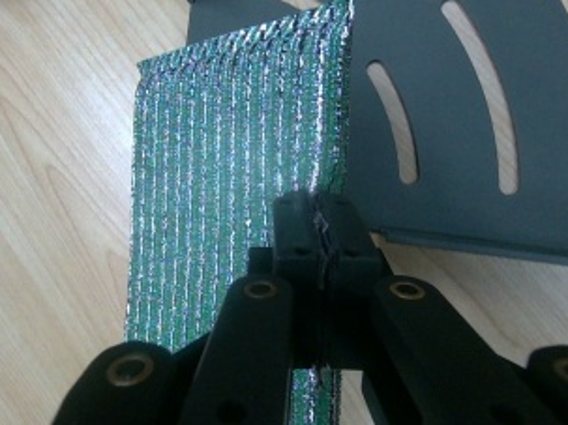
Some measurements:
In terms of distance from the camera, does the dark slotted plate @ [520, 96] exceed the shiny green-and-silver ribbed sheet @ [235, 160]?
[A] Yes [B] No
A
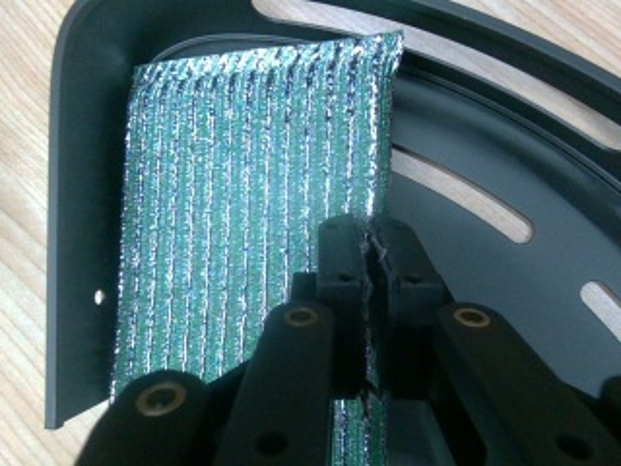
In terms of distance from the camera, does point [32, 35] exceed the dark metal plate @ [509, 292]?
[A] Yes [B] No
A
